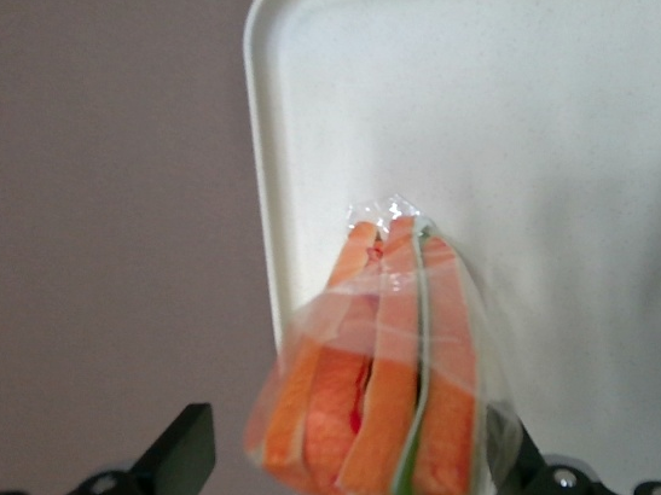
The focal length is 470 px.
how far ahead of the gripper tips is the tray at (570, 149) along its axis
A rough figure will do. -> Around 4 centimeters
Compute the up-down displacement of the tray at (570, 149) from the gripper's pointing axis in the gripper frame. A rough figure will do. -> 9 centimeters up
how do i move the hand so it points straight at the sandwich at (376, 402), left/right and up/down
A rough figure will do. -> 1 centimeter to the right; 2 centimeters up
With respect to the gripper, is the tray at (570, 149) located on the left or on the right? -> Right
